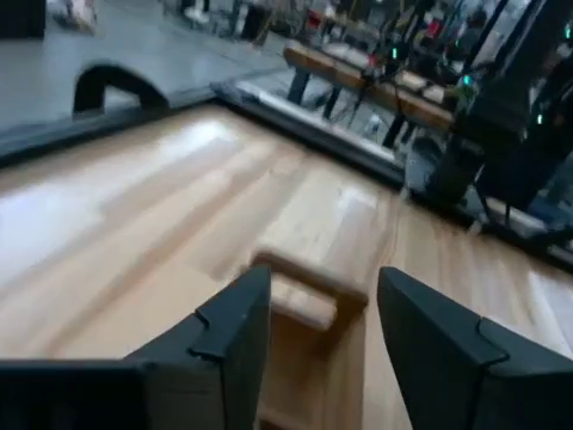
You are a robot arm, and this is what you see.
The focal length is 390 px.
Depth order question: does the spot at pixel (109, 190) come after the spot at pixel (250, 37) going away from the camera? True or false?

False.

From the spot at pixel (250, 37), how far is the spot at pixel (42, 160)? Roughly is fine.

~5657 mm.

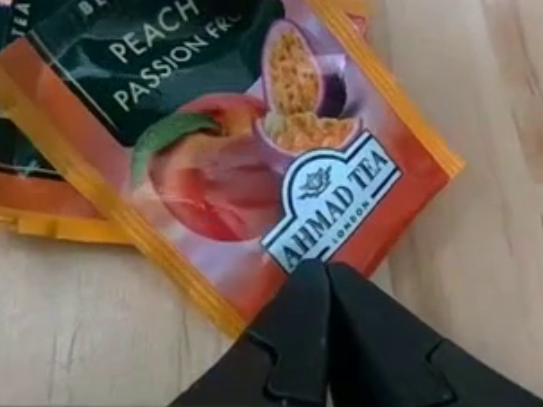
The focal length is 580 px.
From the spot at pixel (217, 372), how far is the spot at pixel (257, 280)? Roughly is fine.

~53 mm.

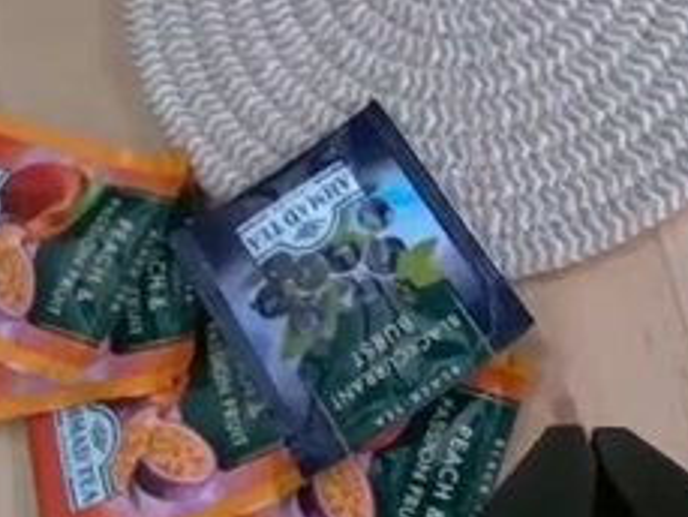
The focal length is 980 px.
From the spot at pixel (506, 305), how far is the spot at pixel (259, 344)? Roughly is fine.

~62 mm.

